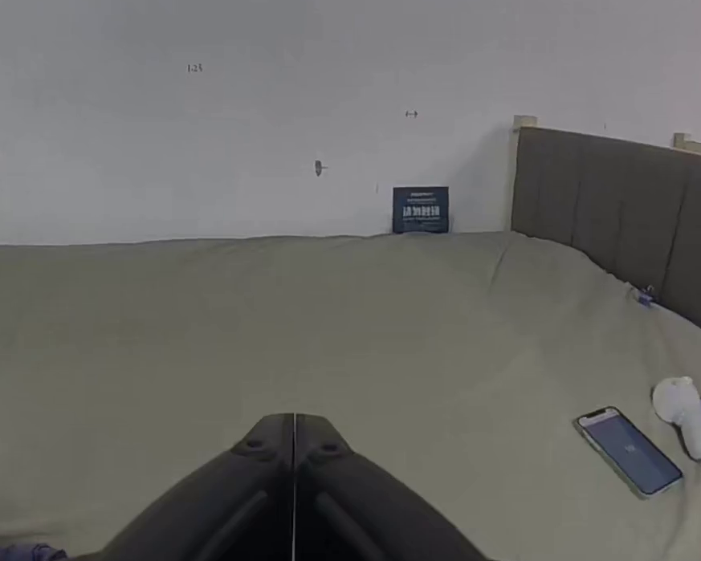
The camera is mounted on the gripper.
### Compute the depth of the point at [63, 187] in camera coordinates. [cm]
109.8 cm

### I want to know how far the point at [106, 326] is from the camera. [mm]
678 mm

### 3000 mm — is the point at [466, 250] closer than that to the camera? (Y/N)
Y

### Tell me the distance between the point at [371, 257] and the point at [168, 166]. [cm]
60.7 cm

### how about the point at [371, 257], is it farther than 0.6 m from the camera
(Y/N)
Y

